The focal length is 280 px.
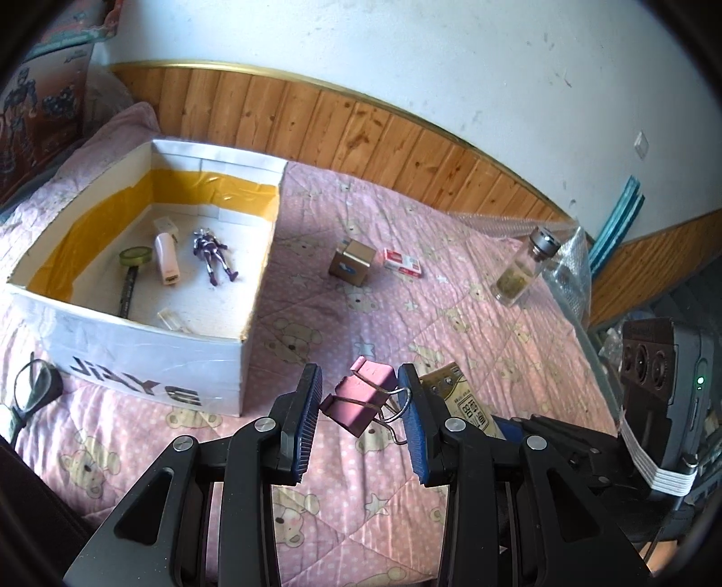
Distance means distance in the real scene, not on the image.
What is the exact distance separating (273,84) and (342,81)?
0.169 metres

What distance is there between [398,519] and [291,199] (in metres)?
0.541

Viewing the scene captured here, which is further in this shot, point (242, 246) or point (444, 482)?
point (242, 246)

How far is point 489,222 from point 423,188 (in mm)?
256

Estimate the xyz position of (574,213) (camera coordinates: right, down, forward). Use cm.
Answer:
(80.8, -32.1, 76.7)

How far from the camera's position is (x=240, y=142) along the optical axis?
0.613 m

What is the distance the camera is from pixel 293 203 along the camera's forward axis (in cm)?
51.2

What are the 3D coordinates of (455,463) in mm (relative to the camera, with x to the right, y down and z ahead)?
(28, 46, 65)

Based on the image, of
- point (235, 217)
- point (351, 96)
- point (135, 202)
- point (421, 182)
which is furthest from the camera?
point (421, 182)

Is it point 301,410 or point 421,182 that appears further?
point 421,182

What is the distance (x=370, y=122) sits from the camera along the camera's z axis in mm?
602

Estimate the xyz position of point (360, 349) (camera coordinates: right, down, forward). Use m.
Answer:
(0.004, 0.060, 0.333)

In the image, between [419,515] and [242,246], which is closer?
[419,515]

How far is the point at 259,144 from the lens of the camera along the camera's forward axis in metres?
0.624

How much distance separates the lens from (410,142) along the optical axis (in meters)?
0.641

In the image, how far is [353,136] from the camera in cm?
62.9

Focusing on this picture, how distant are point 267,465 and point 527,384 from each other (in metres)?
0.476

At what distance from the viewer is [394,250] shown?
526 mm

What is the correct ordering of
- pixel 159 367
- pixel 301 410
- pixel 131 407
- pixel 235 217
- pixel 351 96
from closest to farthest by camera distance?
pixel 301 410, pixel 159 367, pixel 131 407, pixel 235 217, pixel 351 96

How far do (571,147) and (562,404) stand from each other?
77.6 cm

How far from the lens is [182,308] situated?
27.1 centimetres

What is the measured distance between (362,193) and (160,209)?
0.463m

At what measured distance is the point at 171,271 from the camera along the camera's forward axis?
27.0cm
